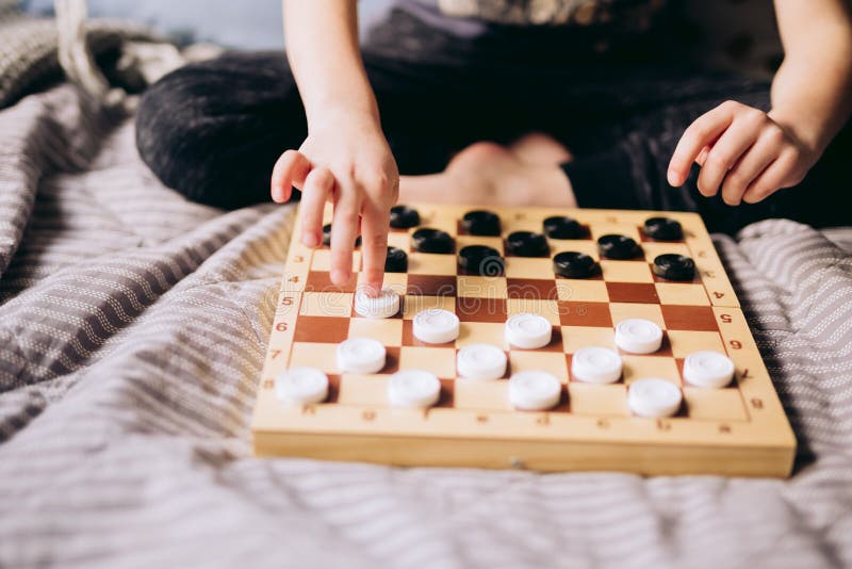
The z-distance from the camera to the white checker piece seen at <708, 369> is 709 mm.
The white checker piece seen at <708, 369> and the wooden checkers board seen at <575, 324> sit about 96 mm from each other.
The white checker piece seen at <708, 369> is approximately 30 mm in width.
Lengthwise, the wooden checkers board comes in at around 299 mm.
